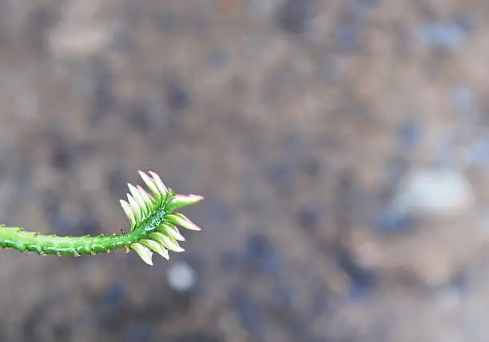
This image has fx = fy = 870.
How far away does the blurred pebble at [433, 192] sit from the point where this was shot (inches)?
Somewhere near 14 in.
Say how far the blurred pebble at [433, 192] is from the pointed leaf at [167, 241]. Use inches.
My estimate is 7 in.
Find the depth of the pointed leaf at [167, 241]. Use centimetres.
Its depth is about 19 cm.
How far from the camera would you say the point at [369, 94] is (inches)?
It's roughly 14 in from the lens.
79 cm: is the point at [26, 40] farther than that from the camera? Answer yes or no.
no
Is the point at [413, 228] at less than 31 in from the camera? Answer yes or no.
yes
